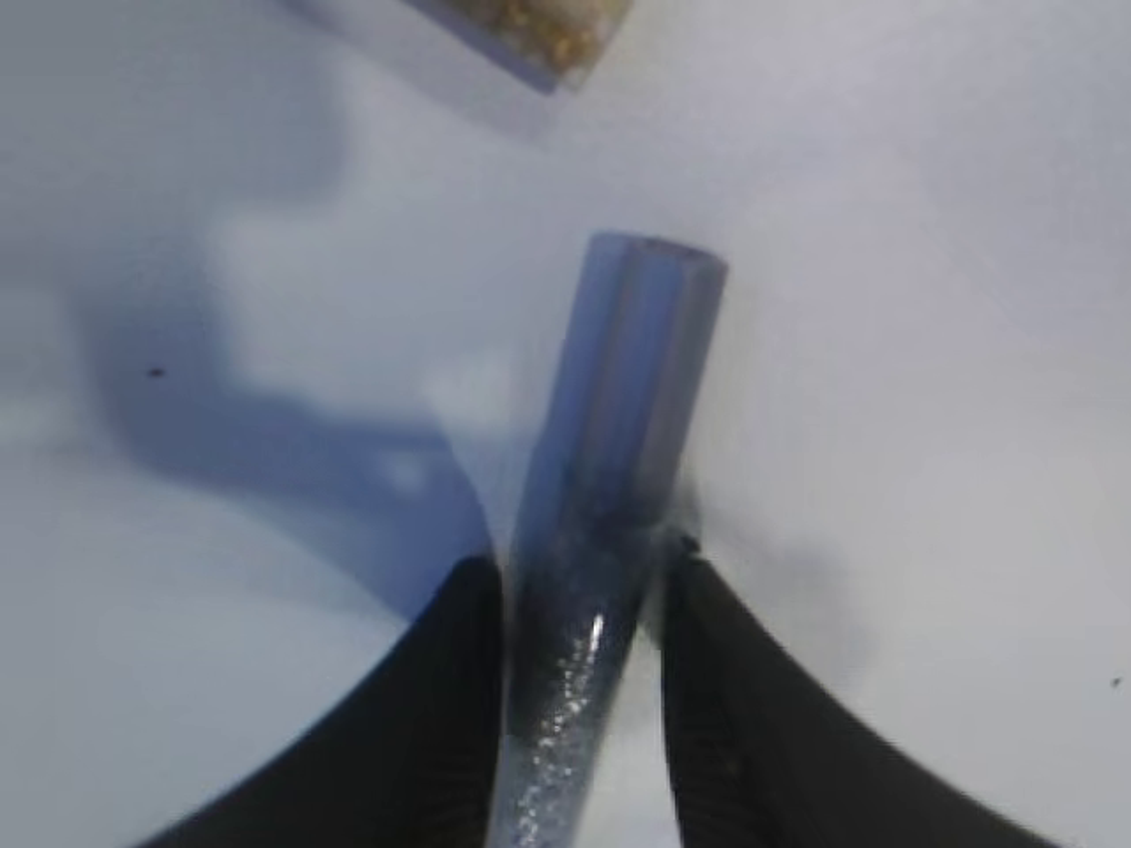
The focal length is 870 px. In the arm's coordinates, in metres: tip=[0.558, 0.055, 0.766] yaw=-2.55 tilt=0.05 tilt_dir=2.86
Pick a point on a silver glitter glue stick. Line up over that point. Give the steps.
Silver glitter glue stick: at (610, 513)
Going straight down, the gripper lands at: (582, 622)
Offset right in the image ≈ 0.003 m
Offset up in the image ≈ 0.024 m
Image right, in the arm's axes = (cos(yaw), sin(yaw)) = (cos(-2.55), sin(-2.55)) = (-0.830, -0.558)
Image up, in the arm's axes = (-sin(yaw), cos(yaw)) = (0.558, -0.830)
Move = offset right * image right + offset up * image up = 0.003 * (-0.830, -0.558) + 0.024 * (0.558, -0.830) = (0.011, -0.022) m
Goal = tip + move = (0.558, 0.055) + (0.011, -0.022) = (0.569, 0.033) m
Distance to move = sqrt(0.011^2 + (-0.022)^2) = 0.025 m
Lined up already (within 0.02 m)? 0.025 >= 0.02, so no
